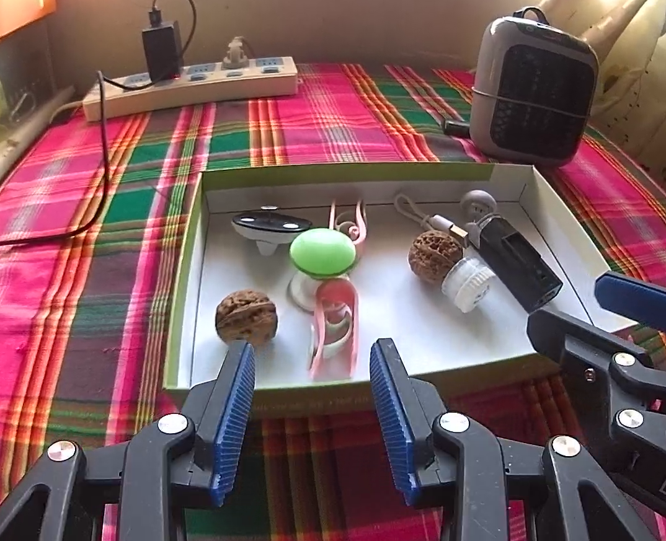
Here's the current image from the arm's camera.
What's the distance between the point at <216, 408> and the point at <247, 175>?
A: 179 mm B: 343 mm
A
Can you tell if the point at <247, 175> is closer to the camera than the point at <638, 222>?
A: Yes B: No
A
From where this photo was taken, how far away is the point at <436, 183>?
A: 257 mm B: 419 mm
A
is the point at <216, 408> closer than 42 mm to the camera
A: Yes B: No
B
I'd like the distance from the camera to the point at <303, 283>.
A: 206 mm B: 132 mm
A
Depth estimate for the point at <372, 118>, please.
A: 188 mm B: 364 mm C: 703 mm
B
Depth to the point at <430, 439>, please.
A: 151 mm B: 588 mm C: 298 mm D: 77 mm
D
